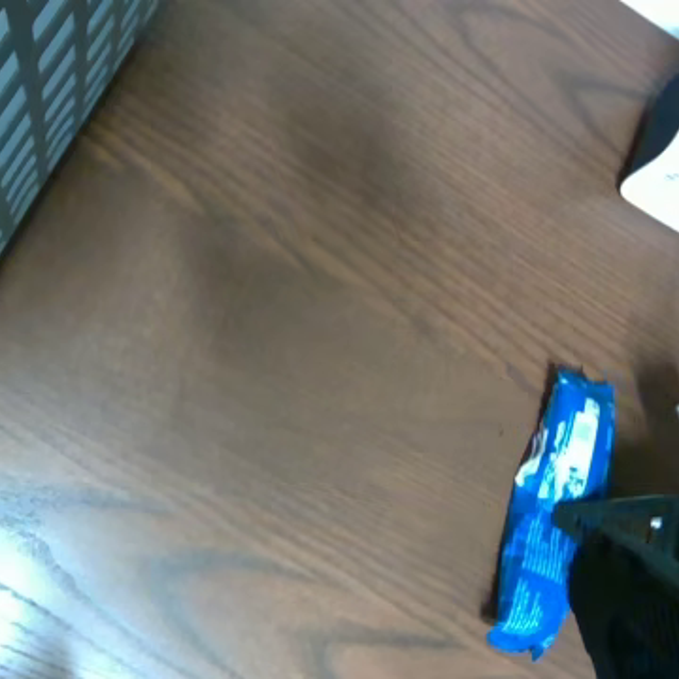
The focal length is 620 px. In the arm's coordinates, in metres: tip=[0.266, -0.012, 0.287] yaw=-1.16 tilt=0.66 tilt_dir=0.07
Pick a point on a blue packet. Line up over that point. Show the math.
Blue packet: pixel (563, 472)
Spot straight below the gripper: (152, 466)
Gap right in the picture ≈ 0.283 m
Gap up in the picture ≈ -0.004 m
Picture right, in the arm's axes = (cos(yaw), sin(yaw)) = (cos(-1.16), sin(-1.16)) = (0.399, -0.917)
Picture up, in the arm's axes = (-sin(yaw), cos(yaw)) = (0.917, 0.399)
Move = gap right * picture right + gap up * picture up = 0.283 * (0.399, -0.917) + (-0.004) * (0.917, 0.399) = (0.109, -0.261) m
New position = tip + move = (0.266, -0.012) + (0.109, -0.261) = (0.375, -0.273) m
Distance to move = sqrt(0.109^2 + (-0.261)^2) = 0.283 m
Already lined up (within 0.02 m)? 0.283 >= 0.02, so no
